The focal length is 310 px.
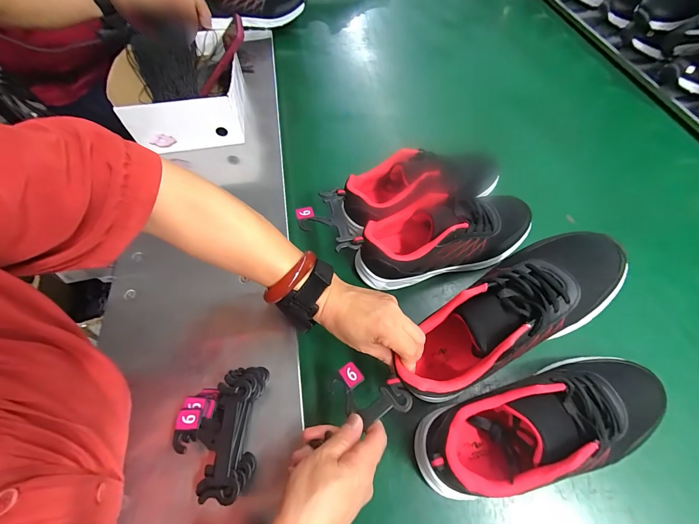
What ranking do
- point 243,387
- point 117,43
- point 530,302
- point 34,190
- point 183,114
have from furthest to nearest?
1. point 117,43
2. point 183,114
3. point 243,387
4. point 530,302
5. point 34,190

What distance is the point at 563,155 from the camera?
0.761m

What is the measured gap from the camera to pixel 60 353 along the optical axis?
22.4 centimetres

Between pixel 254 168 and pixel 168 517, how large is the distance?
51.6 centimetres

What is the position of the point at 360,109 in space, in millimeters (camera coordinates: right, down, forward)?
(24, -327, 655)

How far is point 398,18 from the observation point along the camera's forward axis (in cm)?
83.8

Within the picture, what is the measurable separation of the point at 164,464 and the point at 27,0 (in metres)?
0.725

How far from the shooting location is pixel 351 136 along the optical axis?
63.8cm

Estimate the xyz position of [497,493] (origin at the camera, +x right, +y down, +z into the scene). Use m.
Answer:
(0.128, 0.200, 0.264)

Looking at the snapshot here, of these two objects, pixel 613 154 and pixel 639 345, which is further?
pixel 613 154

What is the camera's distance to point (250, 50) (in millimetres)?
784

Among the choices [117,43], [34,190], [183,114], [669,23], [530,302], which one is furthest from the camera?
[669,23]

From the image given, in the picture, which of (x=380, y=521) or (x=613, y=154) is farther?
(x=613, y=154)

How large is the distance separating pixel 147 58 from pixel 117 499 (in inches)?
27.09

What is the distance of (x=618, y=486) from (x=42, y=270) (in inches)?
23.26

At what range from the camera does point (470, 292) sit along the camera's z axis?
11.98 inches

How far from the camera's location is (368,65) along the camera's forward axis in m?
0.735

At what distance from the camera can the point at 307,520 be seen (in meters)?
0.219

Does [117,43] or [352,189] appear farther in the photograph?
[117,43]

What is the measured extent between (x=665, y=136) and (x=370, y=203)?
0.706 m

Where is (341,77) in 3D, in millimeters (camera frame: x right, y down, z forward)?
(-18, -431, 712)

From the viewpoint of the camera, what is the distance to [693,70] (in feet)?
1.939

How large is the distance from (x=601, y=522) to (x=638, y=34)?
3.094ft
